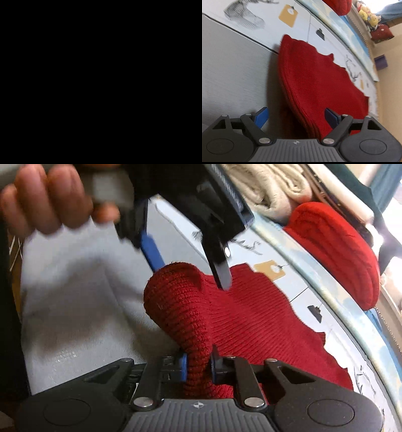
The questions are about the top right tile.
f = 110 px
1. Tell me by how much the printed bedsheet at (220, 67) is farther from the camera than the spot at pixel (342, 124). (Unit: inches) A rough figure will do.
about 3 inches
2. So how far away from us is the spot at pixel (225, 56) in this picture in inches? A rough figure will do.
about 7 inches
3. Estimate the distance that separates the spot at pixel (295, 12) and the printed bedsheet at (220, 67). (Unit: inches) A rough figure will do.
about 13 inches
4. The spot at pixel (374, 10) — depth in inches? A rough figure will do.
about 56 inches
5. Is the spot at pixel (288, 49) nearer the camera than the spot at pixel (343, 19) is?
yes
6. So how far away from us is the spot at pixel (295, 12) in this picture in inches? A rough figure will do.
about 14 inches
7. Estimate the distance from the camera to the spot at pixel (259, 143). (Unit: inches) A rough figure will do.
about 2 inches
